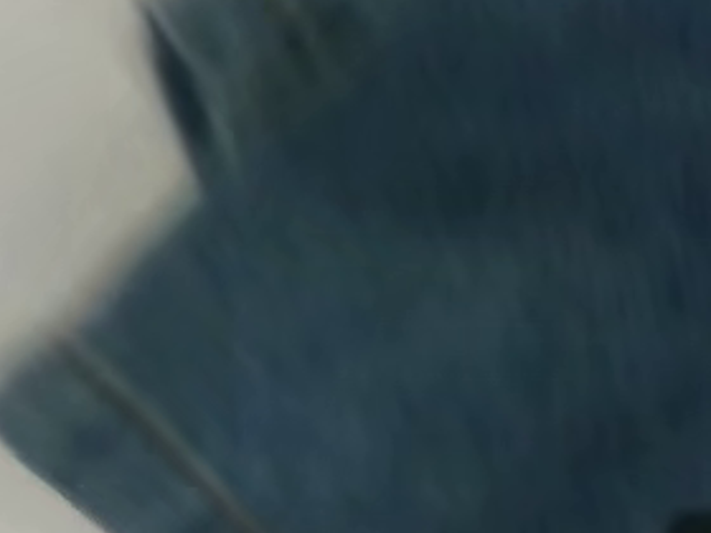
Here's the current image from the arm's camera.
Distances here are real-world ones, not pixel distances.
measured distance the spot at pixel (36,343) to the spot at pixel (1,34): 49 millimeters
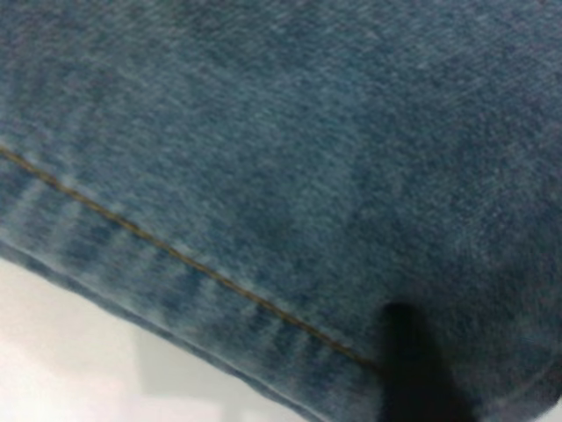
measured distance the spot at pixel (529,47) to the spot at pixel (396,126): 32 millimeters
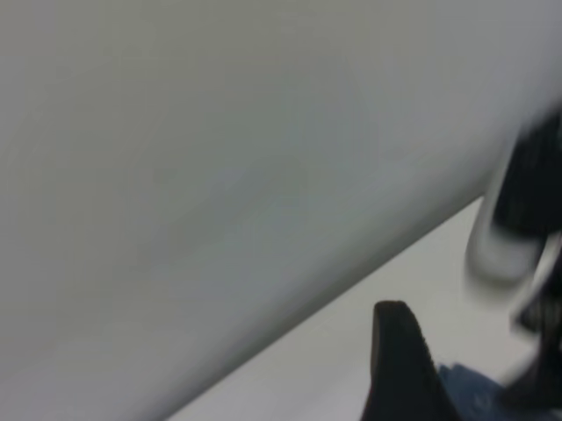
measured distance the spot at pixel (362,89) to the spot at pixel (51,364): 382 millimeters
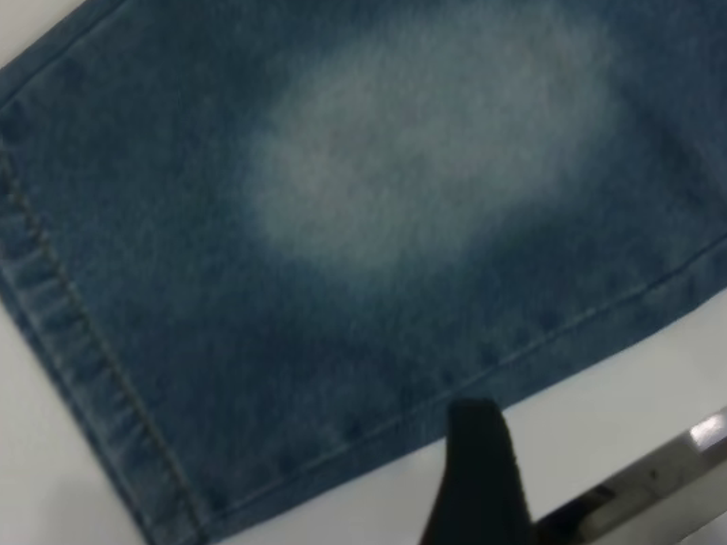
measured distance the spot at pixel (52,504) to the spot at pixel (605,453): 200 millimeters
